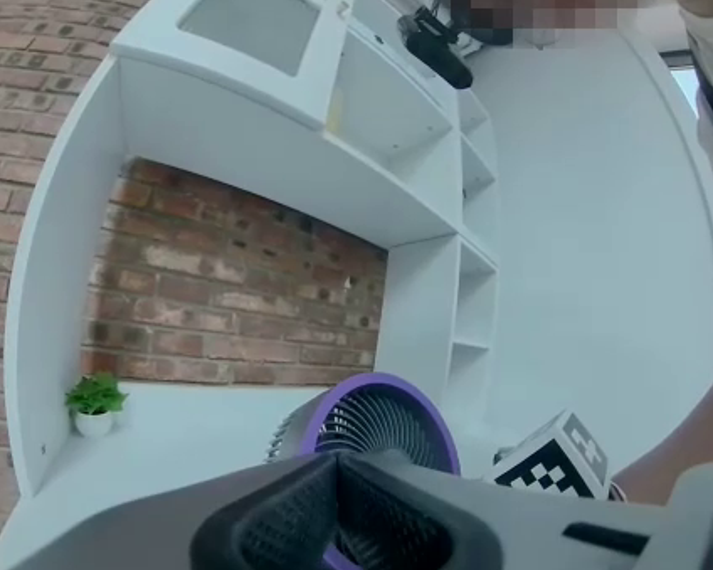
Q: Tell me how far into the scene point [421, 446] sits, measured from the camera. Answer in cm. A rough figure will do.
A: Roughly 20 cm.
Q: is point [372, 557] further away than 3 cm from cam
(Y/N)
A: Y.
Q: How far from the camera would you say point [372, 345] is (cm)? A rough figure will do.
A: Depth: 86 cm.
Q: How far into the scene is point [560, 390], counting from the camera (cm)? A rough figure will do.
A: 61 cm or so.
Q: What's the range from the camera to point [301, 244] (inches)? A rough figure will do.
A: Depth: 28 in.
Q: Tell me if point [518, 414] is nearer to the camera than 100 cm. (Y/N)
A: Y.
